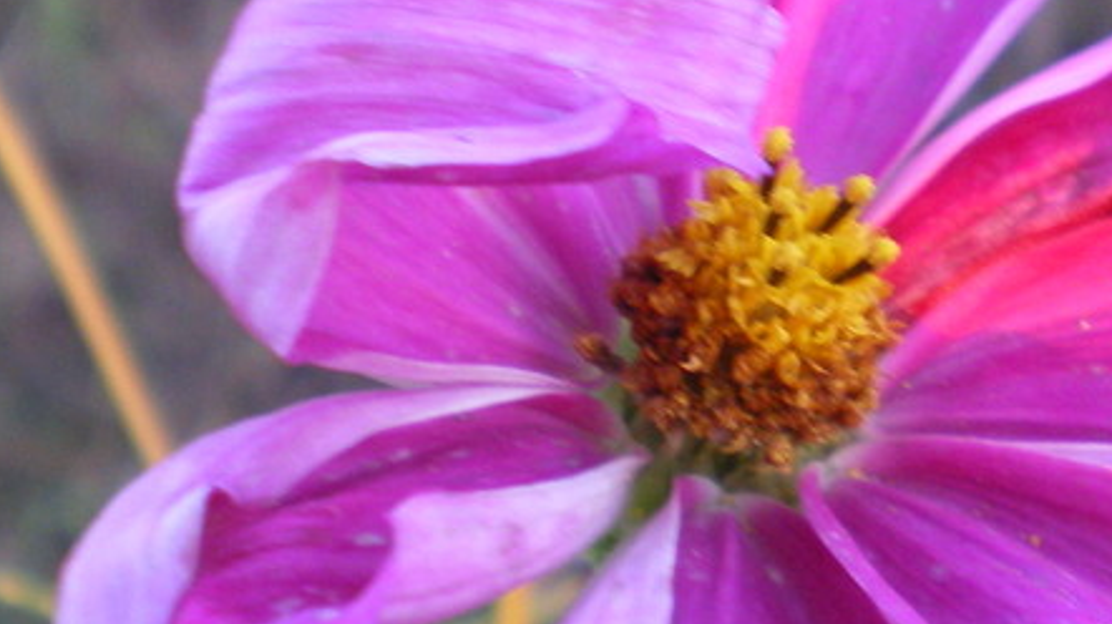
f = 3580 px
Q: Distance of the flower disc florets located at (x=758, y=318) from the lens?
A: I'd say 4.7 in.
